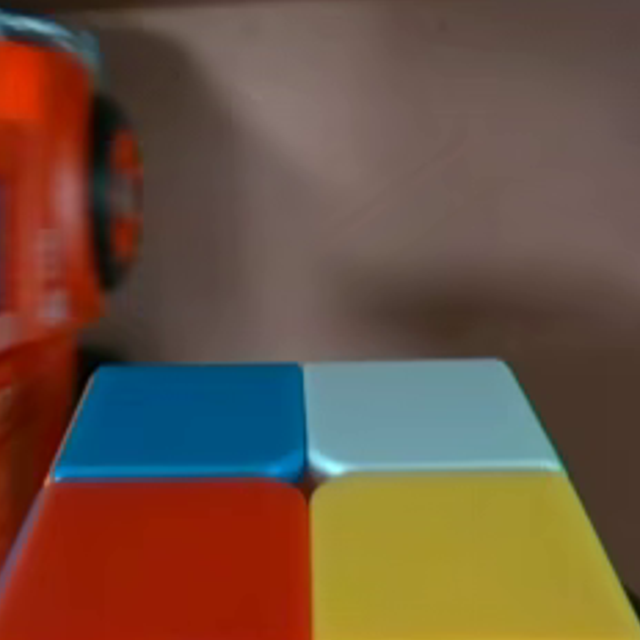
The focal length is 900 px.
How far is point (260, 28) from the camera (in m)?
0.16
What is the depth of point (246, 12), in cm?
16.1
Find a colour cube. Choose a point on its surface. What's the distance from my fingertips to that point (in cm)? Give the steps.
Where the fingertips would meet: pixel (312, 604), depth ≈ 9.5 cm
Colour cube: pixel (310, 600), depth ≈ 6.7 cm
Forward = object depth − fingertip depth = 6.7 − 9.5 = -2.8 cm
Right of the fingertips ≈ 0.0 cm
Down from the fingertips ≈ -1.0 cm
Straight-line distance = √(forward² + right² + down²) = √((-2.8)² + 0.0² + (-1.0)²) = 3.0 cm
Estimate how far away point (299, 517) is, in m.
0.08
